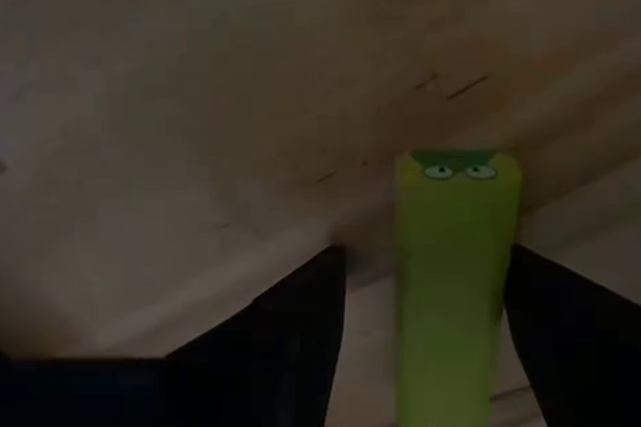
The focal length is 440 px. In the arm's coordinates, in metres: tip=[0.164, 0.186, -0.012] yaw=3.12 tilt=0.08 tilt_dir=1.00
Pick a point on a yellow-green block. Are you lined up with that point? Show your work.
Yellow-green block: at (451, 294)
Going straight down, the gripper lands at: (424, 264)
Gap right in the picture: about 0.005 m
Gap up in the picture: about 0.002 m
Picture right, in the arm's axes = (cos(yaw), sin(yaw)) = (cos(3.12), sin(3.12)) = (-1.000, 0.022)
Picture up, in the arm's axes = (-sin(yaw), cos(yaw)) = (-0.022, -1.000)
Move = gap right * picture right + gap up * picture up = 0.005 * (-1.000, 0.022) + 0.002 * (-0.022, -1.000) = (-0.005, -0.002) m
Goal = tip + move = (0.164, 0.186) + (-0.005, -0.002) = (0.159, 0.184) m
Length of the move = sqrt((-0.005)^2 + (-0.002)^2) = 0.005 m
Lined up (within 0.02 m)? 0.005 < 0.02, so yes
